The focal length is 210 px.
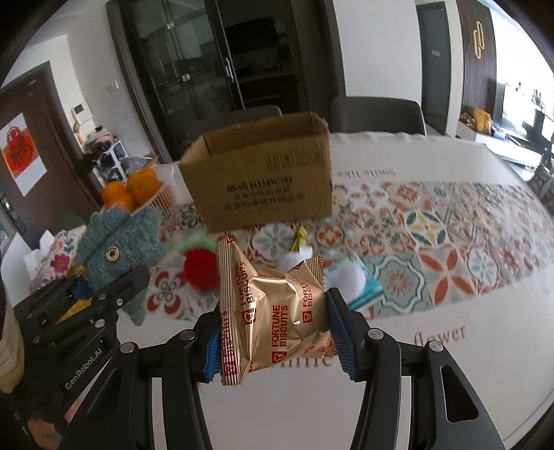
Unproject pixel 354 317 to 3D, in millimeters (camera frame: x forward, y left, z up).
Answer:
(89, -34, -36)

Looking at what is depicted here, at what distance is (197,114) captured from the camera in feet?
4.579

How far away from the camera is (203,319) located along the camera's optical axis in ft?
0.290

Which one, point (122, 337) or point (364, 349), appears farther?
point (122, 337)

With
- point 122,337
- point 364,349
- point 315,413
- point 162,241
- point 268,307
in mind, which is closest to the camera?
point 364,349

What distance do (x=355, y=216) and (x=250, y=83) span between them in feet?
10.574

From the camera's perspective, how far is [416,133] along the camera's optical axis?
0.598 m

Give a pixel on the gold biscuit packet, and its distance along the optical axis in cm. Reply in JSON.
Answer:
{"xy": [274, 312], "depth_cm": 9.6}

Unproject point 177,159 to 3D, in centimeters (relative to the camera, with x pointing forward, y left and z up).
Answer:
(169.2, 93.4, 72.4)

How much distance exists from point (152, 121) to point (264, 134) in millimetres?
1607

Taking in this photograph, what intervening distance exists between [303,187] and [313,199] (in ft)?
0.103

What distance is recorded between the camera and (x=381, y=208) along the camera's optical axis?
369mm

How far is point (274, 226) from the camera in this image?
38.5cm

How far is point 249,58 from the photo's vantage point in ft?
7.926

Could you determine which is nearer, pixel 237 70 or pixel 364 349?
pixel 364 349

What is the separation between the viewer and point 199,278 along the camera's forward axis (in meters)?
0.285

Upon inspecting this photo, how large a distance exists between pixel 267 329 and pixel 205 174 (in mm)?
272

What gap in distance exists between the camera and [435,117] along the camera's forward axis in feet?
7.185

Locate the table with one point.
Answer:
(496, 358)

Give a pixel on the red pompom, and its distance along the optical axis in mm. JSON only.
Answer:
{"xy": [201, 268], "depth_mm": 281}
